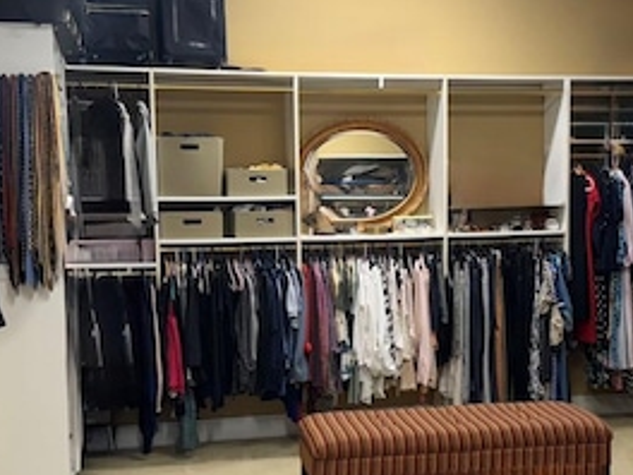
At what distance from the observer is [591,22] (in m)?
6.18

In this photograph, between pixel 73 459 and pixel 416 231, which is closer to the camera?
pixel 73 459

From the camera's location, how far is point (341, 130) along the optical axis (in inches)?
233

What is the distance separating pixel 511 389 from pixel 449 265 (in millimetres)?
807

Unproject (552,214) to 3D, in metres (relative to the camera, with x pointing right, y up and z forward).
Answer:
(1.44, 0.14, 5.97)

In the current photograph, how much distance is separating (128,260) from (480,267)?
1928 mm

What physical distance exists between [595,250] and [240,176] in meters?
2.07

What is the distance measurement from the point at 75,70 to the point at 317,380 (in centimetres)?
205

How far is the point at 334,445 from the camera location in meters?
4.10

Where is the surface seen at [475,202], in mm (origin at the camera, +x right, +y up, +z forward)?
(964, 207, 5962)

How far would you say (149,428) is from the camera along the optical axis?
538cm

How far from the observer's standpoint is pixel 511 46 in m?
6.10

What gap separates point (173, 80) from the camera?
549 cm

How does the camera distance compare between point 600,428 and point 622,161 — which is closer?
point 600,428

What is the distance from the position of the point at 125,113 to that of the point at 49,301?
4.69 feet

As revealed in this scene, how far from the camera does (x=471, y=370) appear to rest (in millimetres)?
5642

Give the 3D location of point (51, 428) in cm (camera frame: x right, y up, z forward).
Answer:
(-102, -75, 399)

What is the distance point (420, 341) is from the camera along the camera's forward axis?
18.2ft

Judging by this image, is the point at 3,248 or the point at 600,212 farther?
the point at 600,212

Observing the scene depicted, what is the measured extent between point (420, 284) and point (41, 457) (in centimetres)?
234

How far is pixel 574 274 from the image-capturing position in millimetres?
5732
